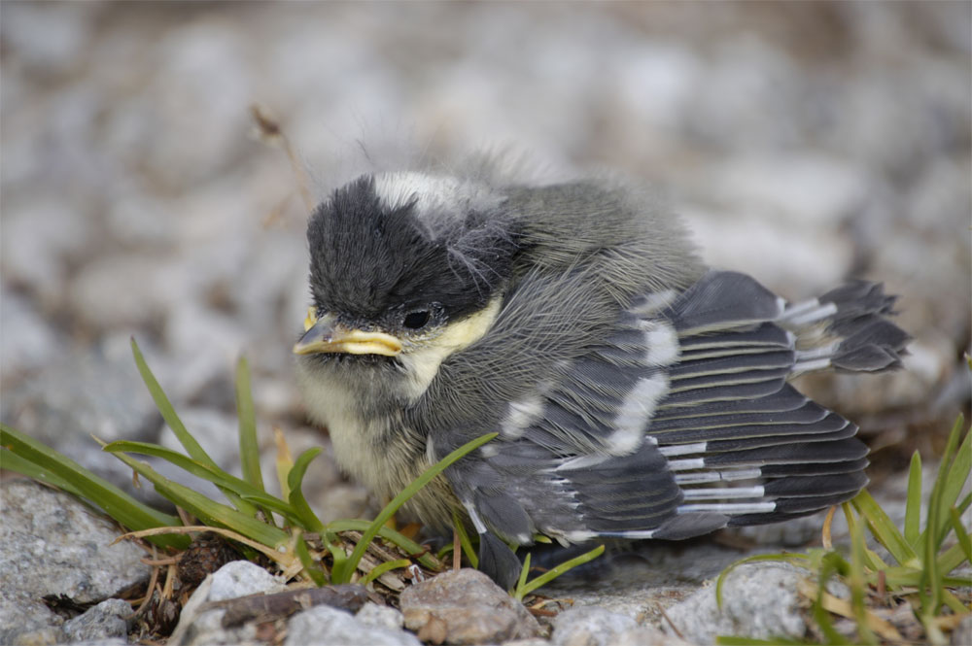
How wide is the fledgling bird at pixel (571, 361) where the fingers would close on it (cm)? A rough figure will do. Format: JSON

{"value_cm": 6}

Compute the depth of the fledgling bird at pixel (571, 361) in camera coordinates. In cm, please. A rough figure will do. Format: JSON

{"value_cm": 18}

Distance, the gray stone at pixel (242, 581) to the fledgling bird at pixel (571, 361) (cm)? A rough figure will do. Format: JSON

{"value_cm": 5}

